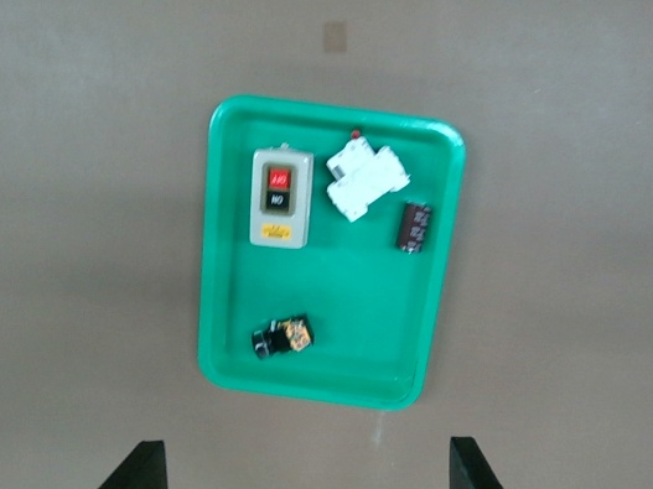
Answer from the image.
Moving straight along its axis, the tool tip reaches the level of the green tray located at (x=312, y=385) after 15.9 in.
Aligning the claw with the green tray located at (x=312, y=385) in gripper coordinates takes 1.0 in to the left and 4.6 in down.
